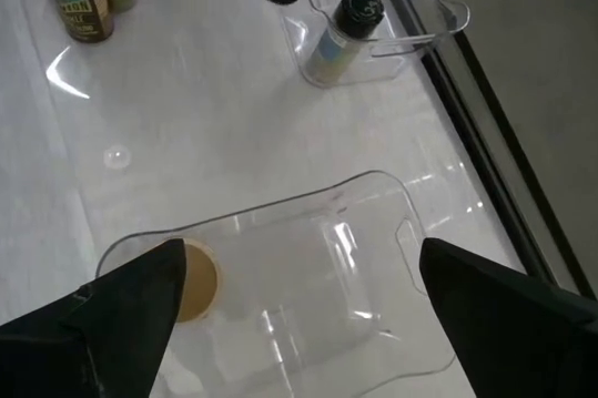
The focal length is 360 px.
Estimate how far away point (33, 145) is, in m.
0.35
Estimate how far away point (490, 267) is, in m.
0.08
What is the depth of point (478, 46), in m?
1.64
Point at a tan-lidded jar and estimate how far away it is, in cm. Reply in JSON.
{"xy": [195, 283], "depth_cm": 24.9}
